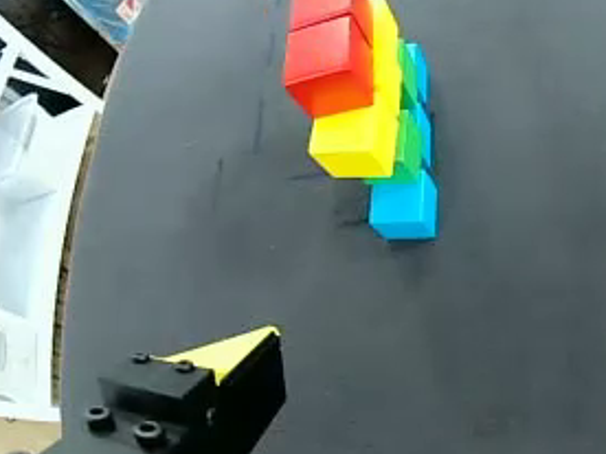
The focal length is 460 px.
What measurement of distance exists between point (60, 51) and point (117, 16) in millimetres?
340

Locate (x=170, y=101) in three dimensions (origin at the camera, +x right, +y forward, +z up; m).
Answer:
(-0.129, 0.409, 0.109)

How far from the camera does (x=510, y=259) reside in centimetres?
23.1

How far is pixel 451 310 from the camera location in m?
0.24

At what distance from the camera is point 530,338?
21.4cm

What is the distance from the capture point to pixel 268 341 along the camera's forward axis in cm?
10.8

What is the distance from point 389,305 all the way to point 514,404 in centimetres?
8.9

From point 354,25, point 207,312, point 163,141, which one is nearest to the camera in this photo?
point 354,25

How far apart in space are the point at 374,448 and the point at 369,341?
0.06m

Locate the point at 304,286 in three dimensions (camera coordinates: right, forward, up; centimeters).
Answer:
(0.0, 28.7, -3.6)

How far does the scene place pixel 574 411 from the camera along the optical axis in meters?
0.19

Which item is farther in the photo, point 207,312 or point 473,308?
point 207,312

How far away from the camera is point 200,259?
1.092ft

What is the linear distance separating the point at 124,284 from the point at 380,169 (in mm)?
260

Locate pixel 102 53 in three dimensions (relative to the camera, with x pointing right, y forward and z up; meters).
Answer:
(-0.993, 1.924, 0.741)

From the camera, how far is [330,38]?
0.596 ft

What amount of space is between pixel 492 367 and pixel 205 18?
40.7 cm

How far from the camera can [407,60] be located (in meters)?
0.24

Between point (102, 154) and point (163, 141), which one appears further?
point (102, 154)

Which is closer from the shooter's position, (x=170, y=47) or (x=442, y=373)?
(x=442, y=373)

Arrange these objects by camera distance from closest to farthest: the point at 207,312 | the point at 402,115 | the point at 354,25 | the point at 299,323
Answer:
1. the point at 354,25
2. the point at 402,115
3. the point at 299,323
4. the point at 207,312

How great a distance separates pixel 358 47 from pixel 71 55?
200.1cm

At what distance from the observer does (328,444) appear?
251mm
